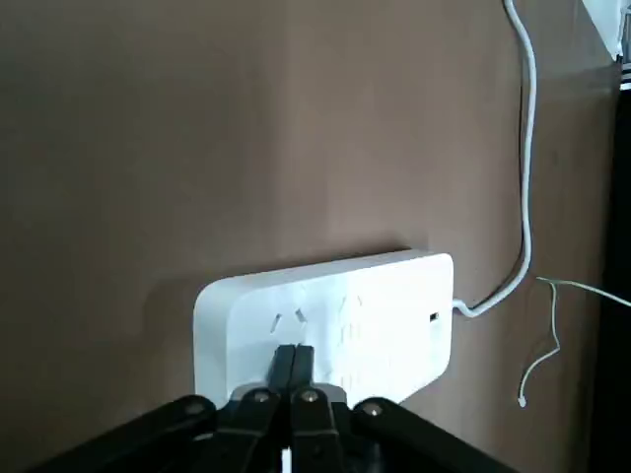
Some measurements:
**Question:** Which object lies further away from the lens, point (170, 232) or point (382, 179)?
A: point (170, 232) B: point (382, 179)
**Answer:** B

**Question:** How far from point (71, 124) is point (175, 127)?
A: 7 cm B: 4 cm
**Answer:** B

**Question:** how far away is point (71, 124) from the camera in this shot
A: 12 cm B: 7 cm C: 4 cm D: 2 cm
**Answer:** A

